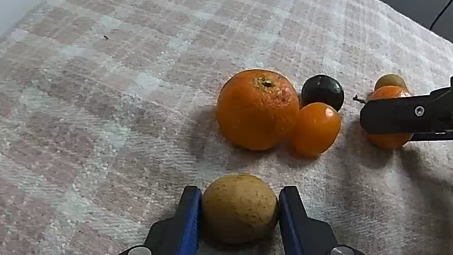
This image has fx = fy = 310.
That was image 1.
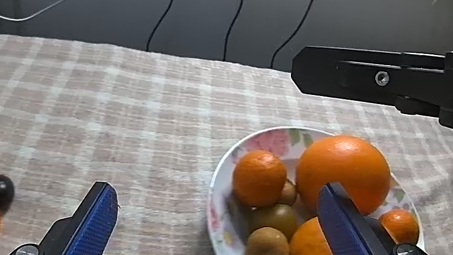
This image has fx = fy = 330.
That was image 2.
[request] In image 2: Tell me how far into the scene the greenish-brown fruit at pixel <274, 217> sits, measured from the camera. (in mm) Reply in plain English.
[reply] The camera is 208 millimeters from the greenish-brown fruit at pixel <274, 217>.
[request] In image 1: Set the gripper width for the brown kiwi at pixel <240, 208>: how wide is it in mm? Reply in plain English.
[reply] Around 28 millimeters, I'd say.
